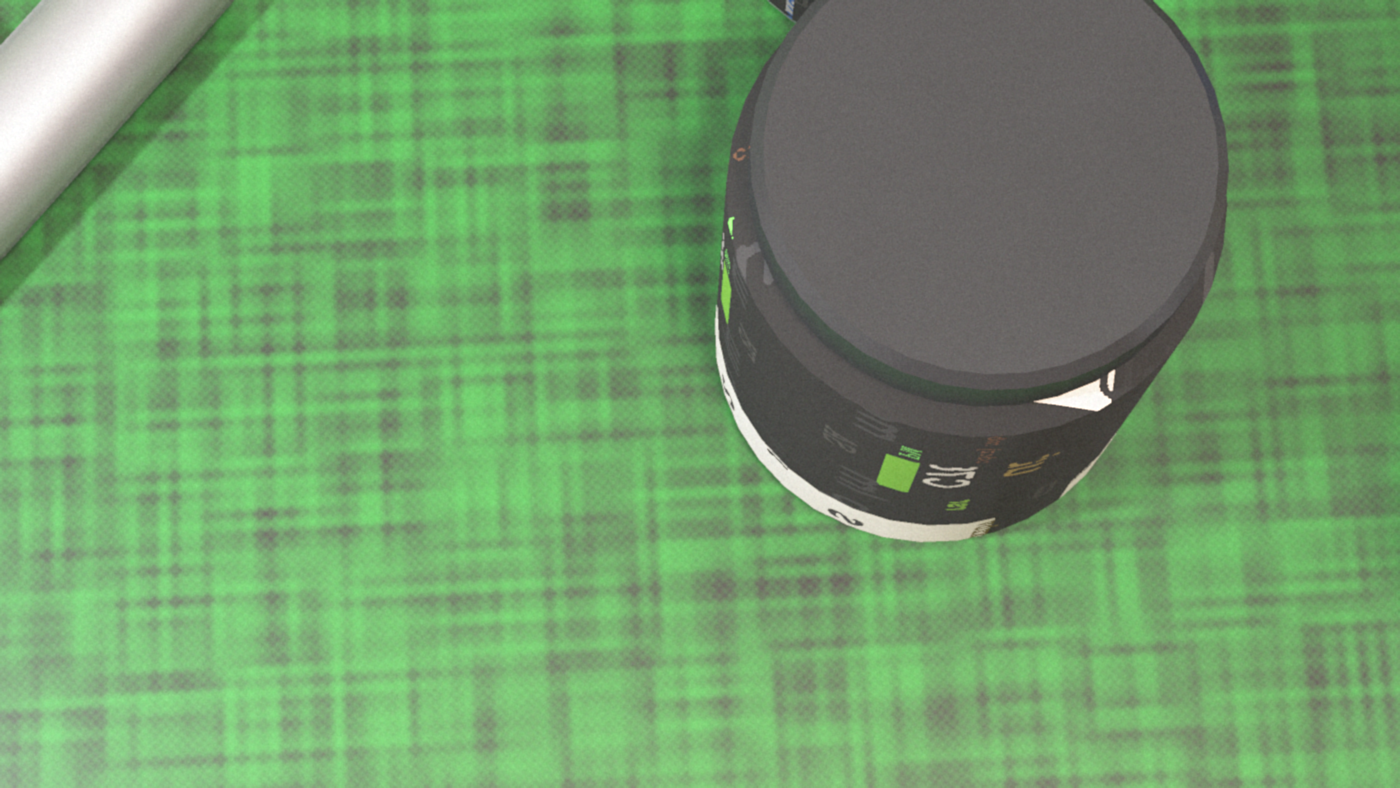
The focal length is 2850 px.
Operator: In this picture, how far from the camera is the jar at (962, 250)? Answer in cm.
Robot: 43.8 cm
Operator: How much more distant from the viewpoint is point (103, 740) than point (864, 146)? Answer in cm.
Robot: 9.2 cm
Operator: point (50, 139) or point (906, 213) nearer to camera
Robot: Point (906, 213)
Operator: If I'm looking through this camera, how far away is point (151, 154)? Answer in cm.
Robot: 56.0 cm
Operator: What's the distance from my viewpoint to point (806, 489)? Answer in cm.
Robot: 53.0 cm
Operator: Estimate the true distance between the jar at (962, 250) and point (906, 213). Answer in cm.
Robot: 1.0 cm
Operator: Determine whether point (779, 498) is located at a distance greater than 80 cm from the camera. Answer yes or no.
Robot: No
